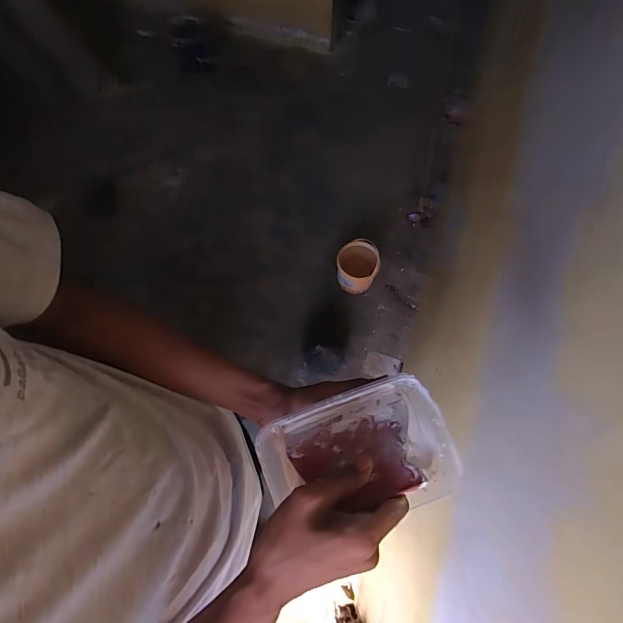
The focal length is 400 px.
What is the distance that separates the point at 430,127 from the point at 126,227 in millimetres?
1373

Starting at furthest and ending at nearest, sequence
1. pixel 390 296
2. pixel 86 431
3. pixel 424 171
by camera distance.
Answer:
pixel 424 171, pixel 390 296, pixel 86 431

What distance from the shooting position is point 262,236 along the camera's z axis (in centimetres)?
158.3

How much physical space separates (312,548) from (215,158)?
1.776 metres

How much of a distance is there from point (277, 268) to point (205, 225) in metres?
0.328

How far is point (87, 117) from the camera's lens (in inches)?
66.10

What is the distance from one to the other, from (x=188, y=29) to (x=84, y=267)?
1131mm

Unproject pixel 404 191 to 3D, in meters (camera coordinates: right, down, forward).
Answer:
(0.410, -0.530, 1.783)

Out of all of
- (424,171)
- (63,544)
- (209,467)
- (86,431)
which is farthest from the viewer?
(424,171)

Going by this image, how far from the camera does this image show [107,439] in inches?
11.89

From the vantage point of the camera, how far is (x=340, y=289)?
1.574 metres

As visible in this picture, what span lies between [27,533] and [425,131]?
1.983m

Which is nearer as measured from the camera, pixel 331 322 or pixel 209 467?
pixel 209 467

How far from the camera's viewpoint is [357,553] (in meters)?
0.295

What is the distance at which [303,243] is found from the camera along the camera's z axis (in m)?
1.574

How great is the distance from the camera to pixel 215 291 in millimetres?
1411

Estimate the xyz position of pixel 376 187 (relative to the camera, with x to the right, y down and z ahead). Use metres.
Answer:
(0.289, -0.555, 1.804)

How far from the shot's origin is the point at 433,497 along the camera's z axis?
36.7cm

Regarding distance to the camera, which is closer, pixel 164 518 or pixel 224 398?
pixel 164 518

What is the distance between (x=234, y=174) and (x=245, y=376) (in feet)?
5.192

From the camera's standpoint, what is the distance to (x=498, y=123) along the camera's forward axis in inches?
64.02

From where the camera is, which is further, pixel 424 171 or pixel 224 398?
pixel 424 171

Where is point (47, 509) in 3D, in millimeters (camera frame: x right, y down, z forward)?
(-156, 117, 238)
